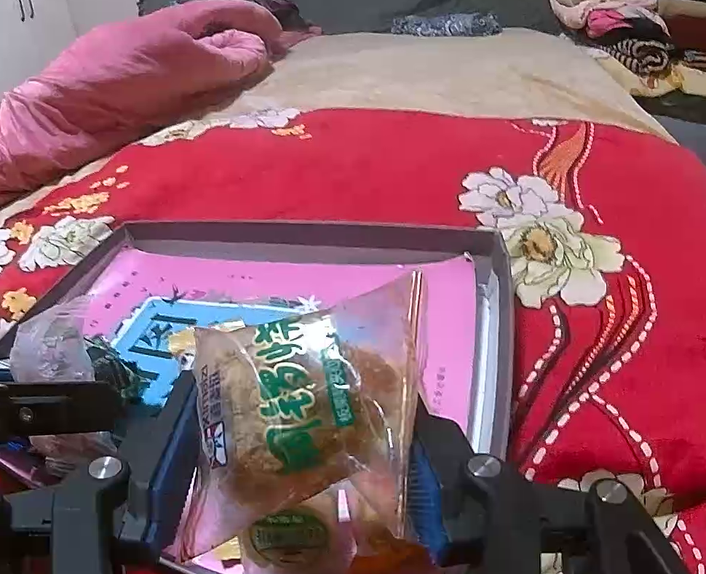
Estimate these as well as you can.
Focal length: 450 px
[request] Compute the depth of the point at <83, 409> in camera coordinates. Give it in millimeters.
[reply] Approx. 131 millimeters.
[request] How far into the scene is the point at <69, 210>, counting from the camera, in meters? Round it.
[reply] Approx. 0.44 meters.
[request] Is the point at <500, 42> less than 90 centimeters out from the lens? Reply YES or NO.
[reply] NO.
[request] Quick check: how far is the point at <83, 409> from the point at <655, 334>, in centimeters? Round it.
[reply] Approx. 26 centimeters.
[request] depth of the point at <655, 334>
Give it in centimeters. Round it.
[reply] Approx. 19 centimeters.
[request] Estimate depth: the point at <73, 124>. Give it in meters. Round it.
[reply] Approx. 0.64 meters.
